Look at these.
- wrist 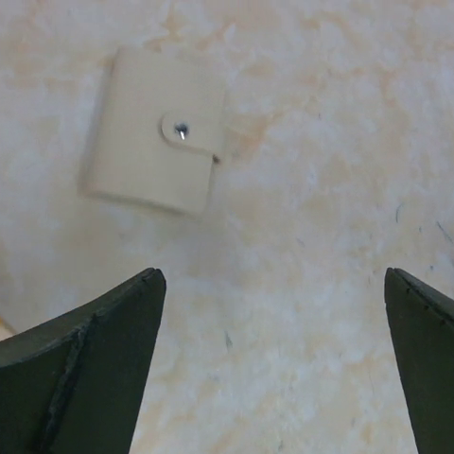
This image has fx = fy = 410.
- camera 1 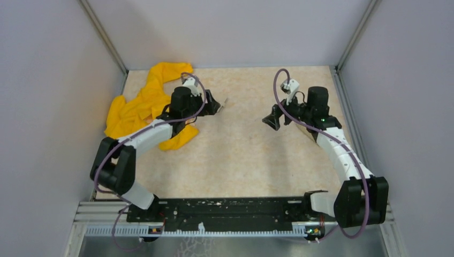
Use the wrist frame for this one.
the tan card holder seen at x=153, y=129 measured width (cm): 8
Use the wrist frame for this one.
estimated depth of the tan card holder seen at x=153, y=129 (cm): 26
